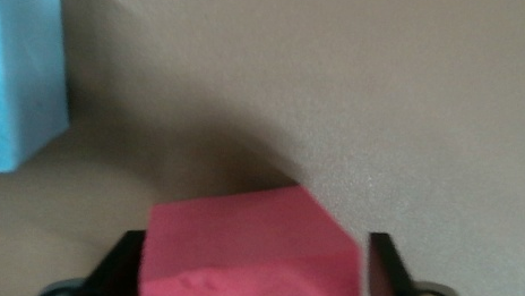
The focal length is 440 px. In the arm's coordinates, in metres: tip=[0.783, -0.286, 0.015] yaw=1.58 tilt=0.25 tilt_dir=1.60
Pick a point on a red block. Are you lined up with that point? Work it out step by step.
Red block: pixel (249, 245)
Going straight down, the gripper lands at: (257, 263)
Gap right in the picture ≈ -0.008 m
Gap up in the picture ≈ 0.021 m
Picture right, in the arm's axes = (cos(yaw), sin(yaw)) = (cos(1.58), sin(1.58)) = (-0.009, 1.000)
Picture up, in the arm's axes = (-sin(yaw), cos(yaw)) = (-1.000, -0.009)
Move = gap right × picture right + gap up × picture up = -0.008 × (-0.009, 1.000) + 0.021 × (-1.000, -0.009) = (-0.021, -0.008) m
Goal = tip + move = (0.783, -0.286) + (-0.021, -0.008) = (0.762, -0.294) m
Distance to move = √((-0.021)² + (-0.008)²) = 0.022 m
Lined up (within 0.02 m)? 0.022 ≥ 0.02, so no
